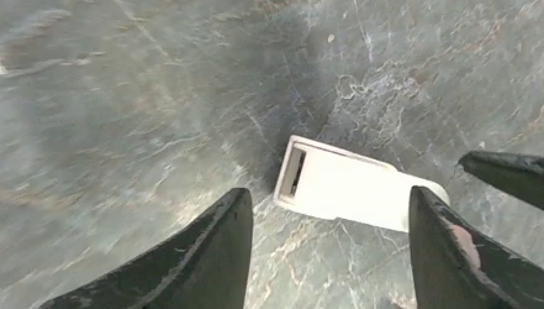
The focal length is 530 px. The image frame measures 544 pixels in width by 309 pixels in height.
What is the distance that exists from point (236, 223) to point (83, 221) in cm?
8.4

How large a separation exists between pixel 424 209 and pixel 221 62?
10.6 cm

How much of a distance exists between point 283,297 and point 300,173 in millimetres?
61

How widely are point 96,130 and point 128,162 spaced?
0.050 ft

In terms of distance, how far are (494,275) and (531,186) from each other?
0.114 meters

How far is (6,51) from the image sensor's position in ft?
0.555

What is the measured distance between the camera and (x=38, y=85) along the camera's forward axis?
175mm

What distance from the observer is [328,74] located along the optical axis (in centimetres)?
22.1

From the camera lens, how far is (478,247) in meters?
0.096

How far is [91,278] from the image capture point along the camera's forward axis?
19.2 centimetres

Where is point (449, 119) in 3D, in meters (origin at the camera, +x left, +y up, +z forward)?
(-0.088, 0.017, 0.256)

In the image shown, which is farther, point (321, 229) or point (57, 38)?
point (321, 229)

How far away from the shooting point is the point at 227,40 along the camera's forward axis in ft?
0.653

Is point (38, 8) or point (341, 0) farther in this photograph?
point (341, 0)

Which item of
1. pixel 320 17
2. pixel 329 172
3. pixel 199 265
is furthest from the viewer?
pixel 320 17

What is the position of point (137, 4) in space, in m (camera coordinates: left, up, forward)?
(0.044, 0.050, 0.183)

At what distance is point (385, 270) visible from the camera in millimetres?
252

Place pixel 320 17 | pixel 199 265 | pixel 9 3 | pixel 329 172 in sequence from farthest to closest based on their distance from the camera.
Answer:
pixel 320 17
pixel 329 172
pixel 9 3
pixel 199 265

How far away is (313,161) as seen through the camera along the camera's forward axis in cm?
19.5

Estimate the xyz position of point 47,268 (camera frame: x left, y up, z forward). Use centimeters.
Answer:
(7.2, -3.7, 18.5)

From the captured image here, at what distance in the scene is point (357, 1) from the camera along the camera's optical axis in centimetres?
22.2

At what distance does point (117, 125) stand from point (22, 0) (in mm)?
47

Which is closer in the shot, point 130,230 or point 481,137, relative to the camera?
point 130,230
